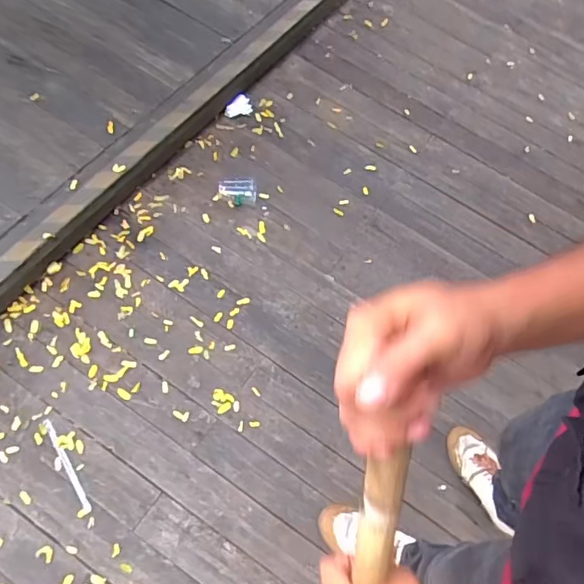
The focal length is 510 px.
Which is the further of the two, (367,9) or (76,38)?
(367,9)

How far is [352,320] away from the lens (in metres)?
0.31

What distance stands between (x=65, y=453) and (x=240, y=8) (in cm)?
148.3

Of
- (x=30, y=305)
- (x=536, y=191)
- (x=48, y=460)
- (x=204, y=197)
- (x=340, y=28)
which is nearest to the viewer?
(x=48, y=460)

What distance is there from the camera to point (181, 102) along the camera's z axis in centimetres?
152.4

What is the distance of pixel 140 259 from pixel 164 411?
1.414 ft

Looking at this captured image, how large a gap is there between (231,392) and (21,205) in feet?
2.36

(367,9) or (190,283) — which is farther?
(367,9)

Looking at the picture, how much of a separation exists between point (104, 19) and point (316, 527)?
1.63 meters

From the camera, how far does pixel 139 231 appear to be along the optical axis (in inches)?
56.72

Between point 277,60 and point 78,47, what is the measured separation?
0.63 meters

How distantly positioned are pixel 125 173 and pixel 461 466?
3.731 feet

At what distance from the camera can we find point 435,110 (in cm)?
176.6

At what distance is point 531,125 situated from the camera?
1.79 meters

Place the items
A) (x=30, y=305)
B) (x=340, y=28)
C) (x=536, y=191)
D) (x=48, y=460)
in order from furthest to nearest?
(x=340, y=28)
(x=536, y=191)
(x=30, y=305)
(x=48, y=460)

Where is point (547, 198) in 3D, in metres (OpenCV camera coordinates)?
(0.851, -0.311, 1.699)

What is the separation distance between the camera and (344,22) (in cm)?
192.9

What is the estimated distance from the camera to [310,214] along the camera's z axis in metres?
1.52

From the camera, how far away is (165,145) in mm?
1488

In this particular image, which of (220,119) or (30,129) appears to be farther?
(220,119)

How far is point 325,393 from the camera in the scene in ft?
4.19

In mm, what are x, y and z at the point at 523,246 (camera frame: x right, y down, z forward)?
(719, -140, 1578)

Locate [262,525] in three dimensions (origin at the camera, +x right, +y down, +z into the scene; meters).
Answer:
(-0.067, 0.530, 1.130)
